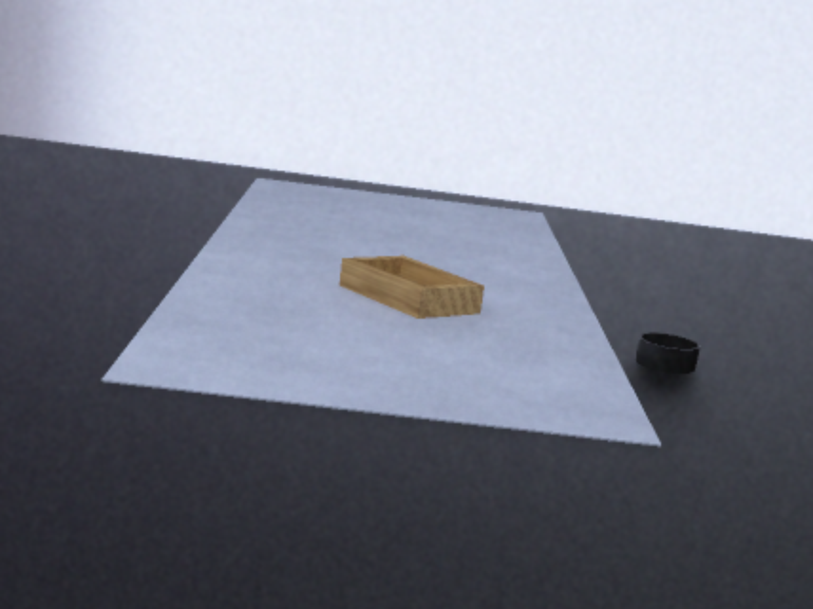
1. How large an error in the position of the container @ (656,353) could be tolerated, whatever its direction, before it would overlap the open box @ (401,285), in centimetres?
10.0 cm.
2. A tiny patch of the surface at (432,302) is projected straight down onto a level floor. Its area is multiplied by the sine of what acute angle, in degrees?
0°.
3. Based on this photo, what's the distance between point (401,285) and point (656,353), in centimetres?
15.0 cm.
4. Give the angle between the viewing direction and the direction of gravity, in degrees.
77°.
